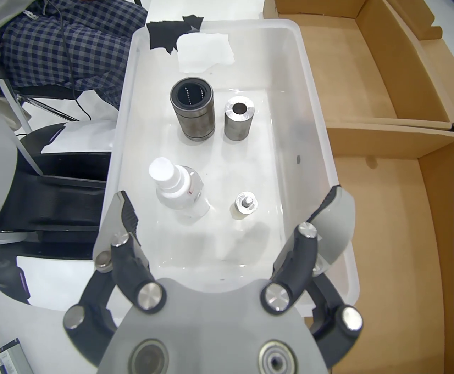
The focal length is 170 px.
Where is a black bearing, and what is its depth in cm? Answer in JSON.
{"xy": [193, 107], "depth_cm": 19.3}
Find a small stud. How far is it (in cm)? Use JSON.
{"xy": [243, 206], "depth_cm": 18.7}
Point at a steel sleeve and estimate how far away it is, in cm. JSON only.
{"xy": [238, 118], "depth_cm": 20.9}
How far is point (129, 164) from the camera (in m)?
0.177
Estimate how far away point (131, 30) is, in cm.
46.9
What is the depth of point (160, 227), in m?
0.229
